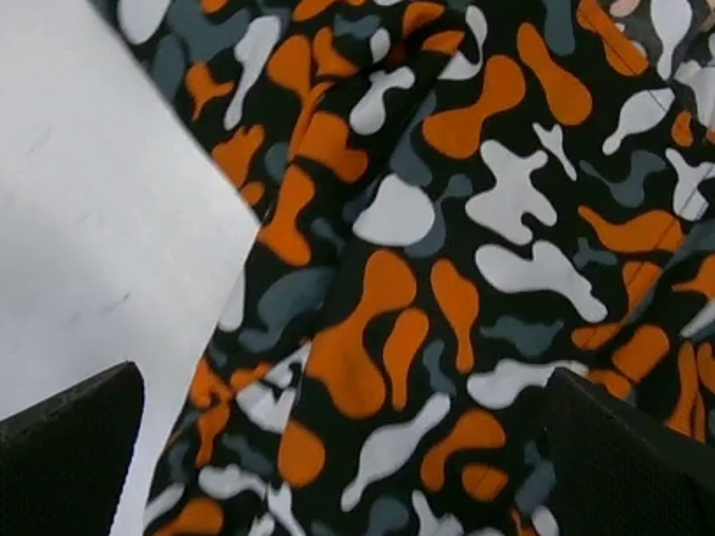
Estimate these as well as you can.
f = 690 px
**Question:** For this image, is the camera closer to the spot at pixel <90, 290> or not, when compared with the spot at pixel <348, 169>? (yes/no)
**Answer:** no

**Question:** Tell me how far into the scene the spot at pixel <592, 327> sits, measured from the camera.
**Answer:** 299 mm

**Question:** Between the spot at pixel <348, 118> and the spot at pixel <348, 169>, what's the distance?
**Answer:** 21 mm

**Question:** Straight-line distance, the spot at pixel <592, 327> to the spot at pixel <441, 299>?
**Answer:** 68 mm

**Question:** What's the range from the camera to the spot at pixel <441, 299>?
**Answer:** 296 mm

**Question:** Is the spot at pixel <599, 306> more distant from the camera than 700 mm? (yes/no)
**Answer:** no

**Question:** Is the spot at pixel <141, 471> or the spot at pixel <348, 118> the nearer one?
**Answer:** the spot at pixel <348, 118>

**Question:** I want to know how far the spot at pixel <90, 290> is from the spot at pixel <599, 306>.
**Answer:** 277 mm

